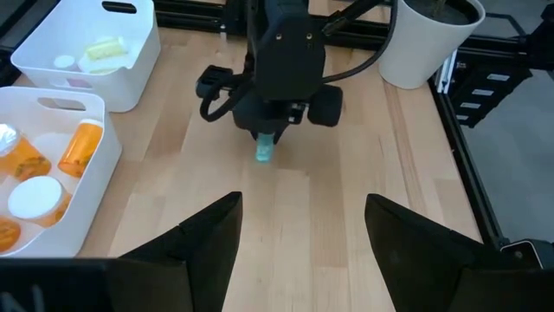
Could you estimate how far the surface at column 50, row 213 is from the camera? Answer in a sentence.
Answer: The surface at column 50, row 213 sits about 10.9 inches away.
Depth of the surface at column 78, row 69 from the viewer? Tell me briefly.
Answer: Estimated at 15.8 inches.
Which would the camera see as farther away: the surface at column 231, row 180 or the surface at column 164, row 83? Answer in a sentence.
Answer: The surface at column 164, row 83 is further.
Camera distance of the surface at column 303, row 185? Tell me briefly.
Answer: Roughly 15.5 inches.
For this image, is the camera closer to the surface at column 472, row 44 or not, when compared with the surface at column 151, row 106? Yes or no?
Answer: No.
